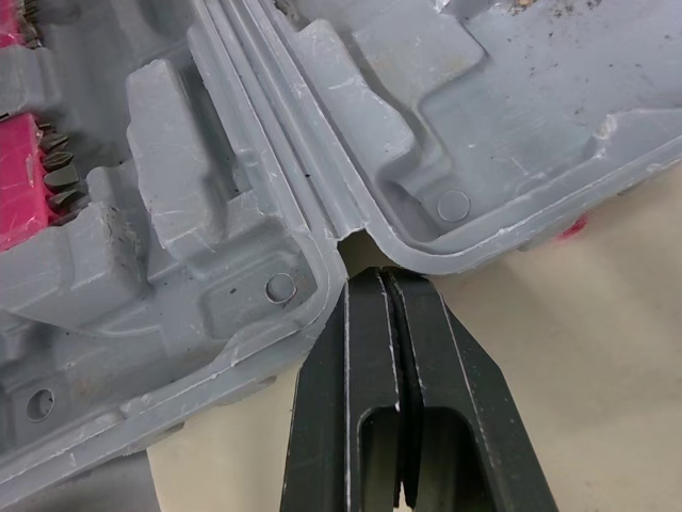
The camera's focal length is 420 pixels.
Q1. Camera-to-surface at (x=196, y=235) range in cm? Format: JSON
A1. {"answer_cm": 10.6}

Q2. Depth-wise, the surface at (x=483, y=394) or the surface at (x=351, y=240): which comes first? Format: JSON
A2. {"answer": "surface at (x=483, y=394)"}

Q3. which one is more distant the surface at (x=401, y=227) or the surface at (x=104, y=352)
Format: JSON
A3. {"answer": "surface at (x=104, y=352)"}

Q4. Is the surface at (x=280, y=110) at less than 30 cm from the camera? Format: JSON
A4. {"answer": true}

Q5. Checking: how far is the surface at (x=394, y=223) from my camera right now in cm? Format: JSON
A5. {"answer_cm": 9.2}

